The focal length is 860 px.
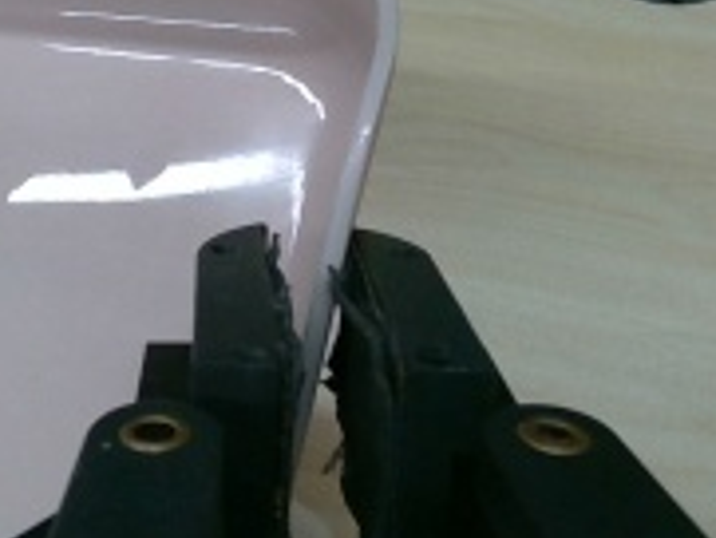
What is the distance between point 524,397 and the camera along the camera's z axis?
221 mm

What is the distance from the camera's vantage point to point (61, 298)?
0.14 meters

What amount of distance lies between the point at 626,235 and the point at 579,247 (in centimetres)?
1.2

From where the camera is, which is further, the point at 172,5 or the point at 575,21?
the point at 575,21

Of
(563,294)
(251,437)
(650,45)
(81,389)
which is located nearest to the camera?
(251,437)

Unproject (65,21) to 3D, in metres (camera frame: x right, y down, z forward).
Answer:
(-0.057, -0.048, 0.160)

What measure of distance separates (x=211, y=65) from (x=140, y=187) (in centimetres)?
2.8

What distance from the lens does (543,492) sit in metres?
0.07

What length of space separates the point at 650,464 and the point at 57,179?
150mm

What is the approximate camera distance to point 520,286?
0.23m

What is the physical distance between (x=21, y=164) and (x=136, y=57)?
0.098 ft

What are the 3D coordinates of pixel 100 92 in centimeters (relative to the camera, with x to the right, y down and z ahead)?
(-4.9, -3.4, 15.8)

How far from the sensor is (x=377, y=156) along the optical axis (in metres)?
0.25

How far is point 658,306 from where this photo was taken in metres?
0.23

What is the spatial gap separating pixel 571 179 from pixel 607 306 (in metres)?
0.04

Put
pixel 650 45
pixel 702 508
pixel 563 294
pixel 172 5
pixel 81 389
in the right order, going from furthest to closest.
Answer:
pixel 650 45
pixel 563 294
pixel 702 508
pixel 172 5
pixel 81 389

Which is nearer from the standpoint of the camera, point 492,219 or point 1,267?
point 1,267

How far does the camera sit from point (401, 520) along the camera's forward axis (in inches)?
3.04

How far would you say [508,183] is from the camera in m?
0.24

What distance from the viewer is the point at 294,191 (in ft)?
0.47

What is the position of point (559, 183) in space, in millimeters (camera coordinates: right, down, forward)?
(53, -23, 243)

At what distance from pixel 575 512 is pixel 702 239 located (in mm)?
187

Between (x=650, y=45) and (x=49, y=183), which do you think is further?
(x=650, y=45)
